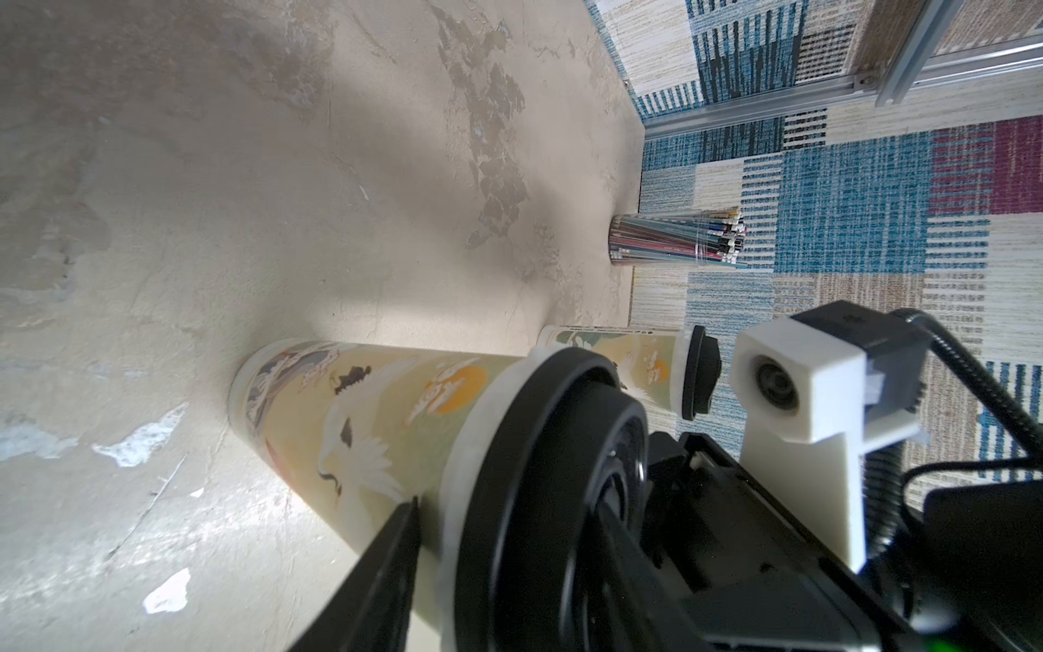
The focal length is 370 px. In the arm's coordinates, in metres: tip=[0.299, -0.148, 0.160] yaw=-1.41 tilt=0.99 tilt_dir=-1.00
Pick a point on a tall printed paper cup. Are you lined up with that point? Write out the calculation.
Tall printed paper cup: at (353, 417)
Where the gripper would land, going straight down: (258, 401)
Offset right in the image ≈ -0.012 m, ignoring height (the point only appears right of the landing spot because of the viewpoint)
Offset up in the image ≈ 0.020 m, ignoring height (the point only appears below the landing spot because of the viewpoint)
Image right, in the arm's axes = (cos(yaw), sin(yaw)) = (cos(-1.41), sin(-1.41)) = (0.160, -0.987)
Image up, in the arm's axes = (-sin(yaw), cos(yaw)) = (0.987, 0.160)
Move = offset right · image right + offset up · image up = -0.012 · (0.160, -0.987) + 0.020 · (0.987, 0.160) = (0.018, 0.015) m
Goal = tip + move = (0.299, -0.148) + (0.018, 0.015) = (0.317, -0.133) m
Distance to move = √(0.018² + 0.015²) = 0.023 m
Lined up (within 0.02 m)? 0.023 ≥ 0.02, so no
